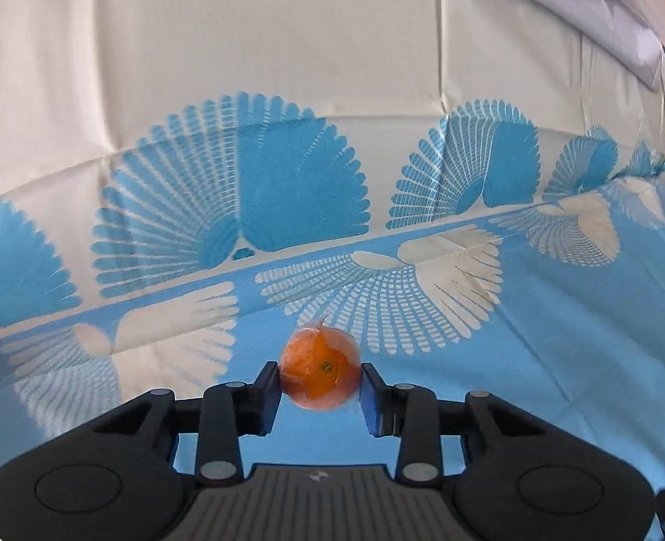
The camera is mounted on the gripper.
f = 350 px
i need the depth for pixel (x=131, y=229)
A) 39.6 cm
B) 25.9 cm
Answer: B
How far apart, point to point, are pixel (x=428, y=28) and pixel (x=131, y=229)?
A) 34.1 cm
B) 16.3 cm
C) 71.5 cm
Answer: A
what's the real distance pixel (x=93, y=298) to pixel (x=318, y=243)
A) 10.8 cm
B) 23.3 cm
Answer: B
